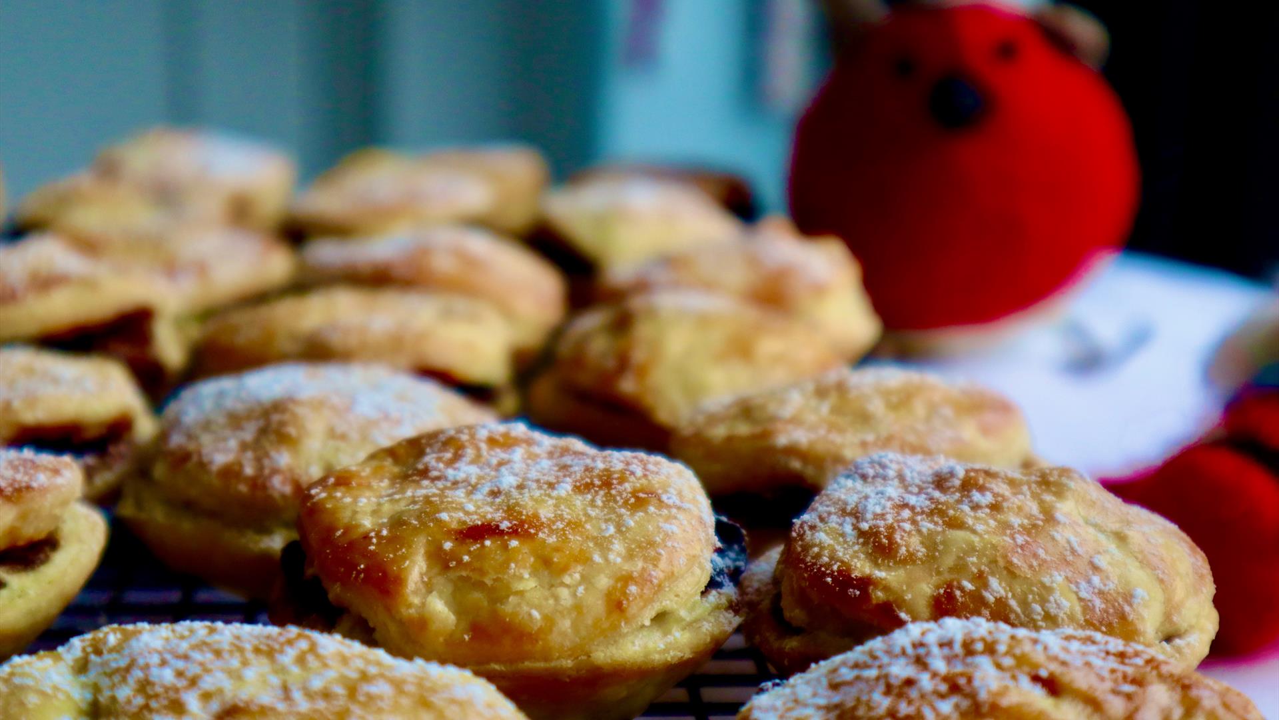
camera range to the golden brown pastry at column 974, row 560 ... 261 mm
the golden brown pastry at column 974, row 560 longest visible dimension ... 68 mm
